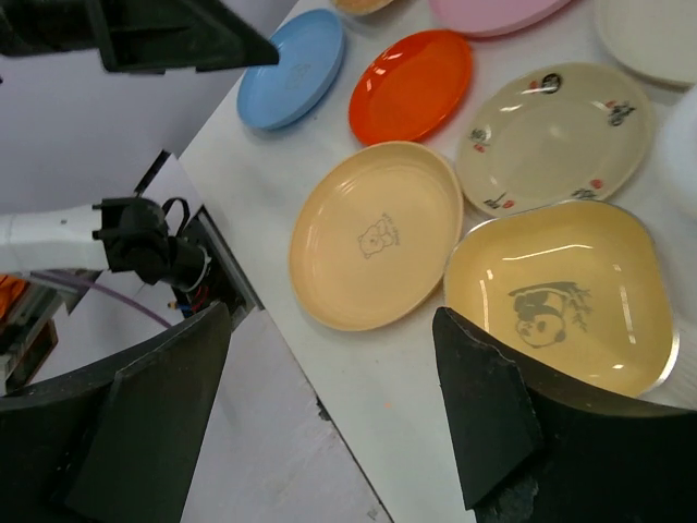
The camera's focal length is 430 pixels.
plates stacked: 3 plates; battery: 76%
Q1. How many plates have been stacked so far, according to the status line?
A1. 3 plates

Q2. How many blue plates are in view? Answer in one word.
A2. One

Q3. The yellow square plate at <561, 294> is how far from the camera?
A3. 32.1 centimetres

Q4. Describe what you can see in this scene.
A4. Several plates in different colours are spread out on a white table, some with printed designs. Dark gripper parts show at the edges of the photo. On the left, beyond the table edge, there is a white and black piece of robotic equipment.

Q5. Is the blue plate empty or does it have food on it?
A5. It is empty.

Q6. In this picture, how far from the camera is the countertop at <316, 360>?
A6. 43.6 centimetres

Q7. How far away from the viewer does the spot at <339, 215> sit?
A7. 47.5 centimetres

